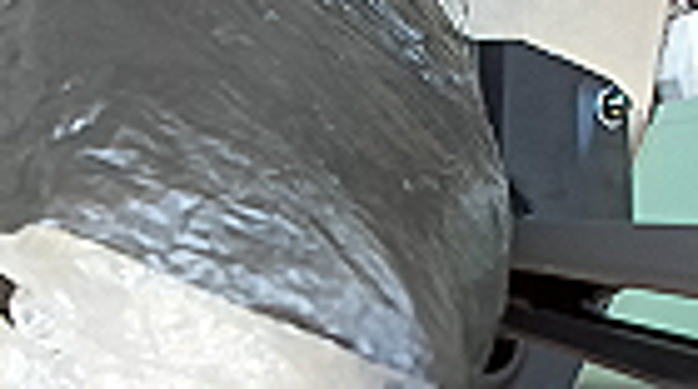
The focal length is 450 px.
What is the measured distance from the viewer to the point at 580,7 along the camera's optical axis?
1043 millimetres

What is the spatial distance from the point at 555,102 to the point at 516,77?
68mm

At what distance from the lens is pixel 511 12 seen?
964 millimetres

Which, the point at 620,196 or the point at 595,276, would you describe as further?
the point at 620,196

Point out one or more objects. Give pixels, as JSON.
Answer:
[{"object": "trash bag", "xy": [236, 142]}]

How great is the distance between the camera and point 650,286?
21.2 cm

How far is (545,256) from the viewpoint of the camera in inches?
9.32

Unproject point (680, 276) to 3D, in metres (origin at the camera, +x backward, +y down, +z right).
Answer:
(-0.200, 0.035, 0.141)

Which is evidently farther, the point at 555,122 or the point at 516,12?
the point at 516,12

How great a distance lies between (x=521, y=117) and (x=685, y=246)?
405 mm

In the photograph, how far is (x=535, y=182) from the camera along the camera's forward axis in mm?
574

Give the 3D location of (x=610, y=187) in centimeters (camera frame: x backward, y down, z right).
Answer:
(-62.8, -1.0, 35.3)

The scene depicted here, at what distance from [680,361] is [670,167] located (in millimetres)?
963

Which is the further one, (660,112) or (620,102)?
(660,112)

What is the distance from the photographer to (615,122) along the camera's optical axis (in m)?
0.638

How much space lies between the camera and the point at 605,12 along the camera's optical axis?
107.5 centimetres

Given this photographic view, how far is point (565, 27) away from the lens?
1.024m
